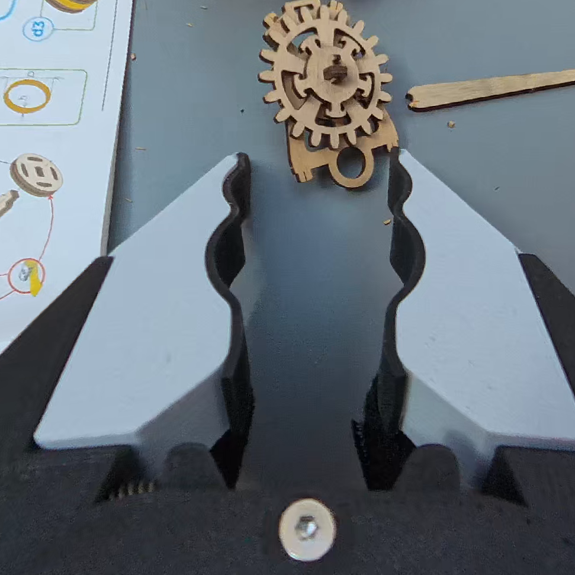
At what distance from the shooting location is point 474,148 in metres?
0.154

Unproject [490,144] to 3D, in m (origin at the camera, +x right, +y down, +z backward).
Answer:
(0.071, -0.051, -0.154)

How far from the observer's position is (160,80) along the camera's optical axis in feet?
0.512

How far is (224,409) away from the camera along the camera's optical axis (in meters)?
0.079

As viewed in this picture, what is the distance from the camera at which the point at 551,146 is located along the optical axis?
0.506 feet

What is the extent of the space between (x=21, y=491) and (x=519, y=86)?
6.78 inches

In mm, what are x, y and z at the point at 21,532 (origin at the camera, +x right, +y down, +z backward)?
(-29, 26, -63)

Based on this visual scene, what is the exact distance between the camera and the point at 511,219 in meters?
0.152

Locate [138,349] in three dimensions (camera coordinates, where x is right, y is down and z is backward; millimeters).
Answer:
(-23, 8, -80)

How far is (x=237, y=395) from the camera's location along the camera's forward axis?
0.082 metres

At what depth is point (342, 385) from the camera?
5.77 inches

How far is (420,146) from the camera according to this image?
0.154 m

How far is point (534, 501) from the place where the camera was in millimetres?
60
